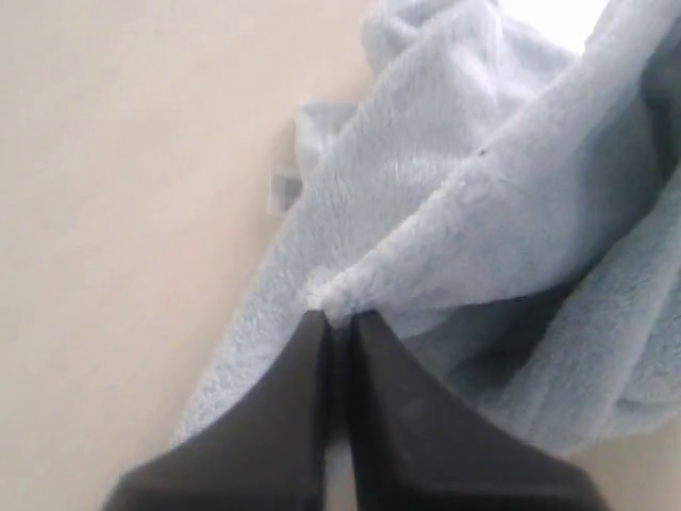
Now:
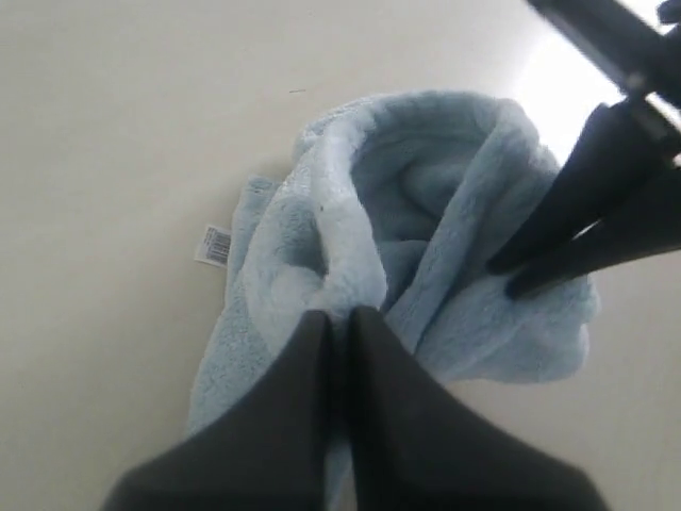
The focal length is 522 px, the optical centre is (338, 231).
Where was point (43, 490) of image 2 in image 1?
out of view
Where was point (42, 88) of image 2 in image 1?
[17, 71]
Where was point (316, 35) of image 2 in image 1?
out of view
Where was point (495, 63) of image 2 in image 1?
out of view
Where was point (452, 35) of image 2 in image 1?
out of view
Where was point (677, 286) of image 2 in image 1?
out of view
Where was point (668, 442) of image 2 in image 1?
out of view
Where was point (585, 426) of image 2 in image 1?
out of view
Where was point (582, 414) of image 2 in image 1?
out of view
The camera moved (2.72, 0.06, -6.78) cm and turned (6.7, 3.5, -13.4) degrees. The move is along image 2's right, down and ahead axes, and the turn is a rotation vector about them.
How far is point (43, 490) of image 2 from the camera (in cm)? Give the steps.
Match in image 1: out of view, so can't triangulate
Estimated depth ~ 23.6 cm
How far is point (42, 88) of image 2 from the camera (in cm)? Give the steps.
Match in image 1: (17, 71)
Lens distortion: small
Corrected for the turn = (17, 71) rotated by (-6.7, -3.5, 13.4) degrees = (24, 58)
Disparity in y = 58 - 88 = -30 px
Pixels from centre = 58 - 231 = -173 px
Depth = (focal length * move down - pixels from centre * move ahead) / disparity = (522 * 0.06 - (-173) * (-6.78)) / (-30) = (31.32 - 1172.94) / (-30) = -1141.62 / (-30) = 38.1 cm
